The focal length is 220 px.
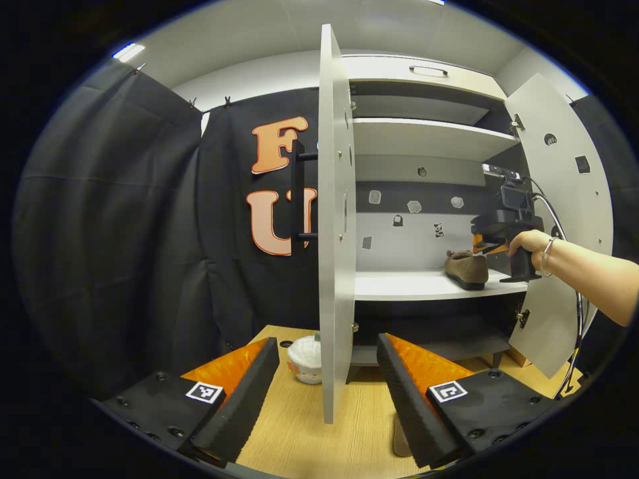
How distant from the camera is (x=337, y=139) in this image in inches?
8.35

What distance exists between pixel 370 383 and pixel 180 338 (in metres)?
0.84

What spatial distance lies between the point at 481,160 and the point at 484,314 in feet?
2.15

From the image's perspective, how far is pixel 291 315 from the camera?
40.00 inches

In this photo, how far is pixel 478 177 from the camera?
2.016 feet

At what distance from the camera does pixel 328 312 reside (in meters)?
0.20

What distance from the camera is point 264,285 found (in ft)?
3.36

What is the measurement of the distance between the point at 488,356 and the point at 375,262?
615mm

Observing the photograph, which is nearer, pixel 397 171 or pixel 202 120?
pixel 397 171

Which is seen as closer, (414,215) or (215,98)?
(414,215)

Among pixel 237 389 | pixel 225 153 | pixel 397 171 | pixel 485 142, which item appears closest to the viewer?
pixel 237 389

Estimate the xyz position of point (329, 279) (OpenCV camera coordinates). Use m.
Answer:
(0.009, 0.044, 0.200)

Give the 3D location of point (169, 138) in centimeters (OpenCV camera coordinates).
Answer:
(-77.8, -58.9, 77.3)

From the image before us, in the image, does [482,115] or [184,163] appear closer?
[482,115]

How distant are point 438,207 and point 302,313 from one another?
32.22 inches

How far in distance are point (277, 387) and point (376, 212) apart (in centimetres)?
73.1

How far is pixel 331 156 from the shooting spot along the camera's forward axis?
0.19 m

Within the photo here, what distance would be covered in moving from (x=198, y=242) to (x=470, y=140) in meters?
1.22

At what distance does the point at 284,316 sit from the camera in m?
1.02

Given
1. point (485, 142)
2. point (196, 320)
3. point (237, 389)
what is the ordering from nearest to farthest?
point (237, 389)
point (485, 142)
point (196, 320)

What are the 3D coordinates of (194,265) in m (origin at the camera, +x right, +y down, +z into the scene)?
(-0.605, 0.138, 0.898)

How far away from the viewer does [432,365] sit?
0.294 ft

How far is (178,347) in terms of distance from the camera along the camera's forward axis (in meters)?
0.71
